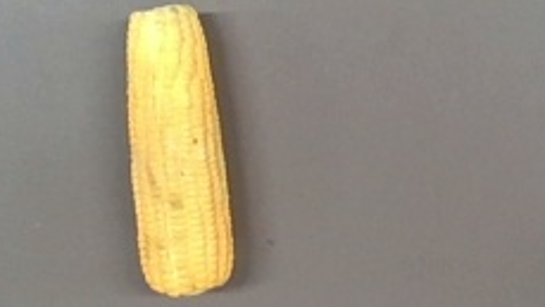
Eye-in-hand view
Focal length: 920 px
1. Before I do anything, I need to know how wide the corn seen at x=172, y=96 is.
~4.7 centimeters.
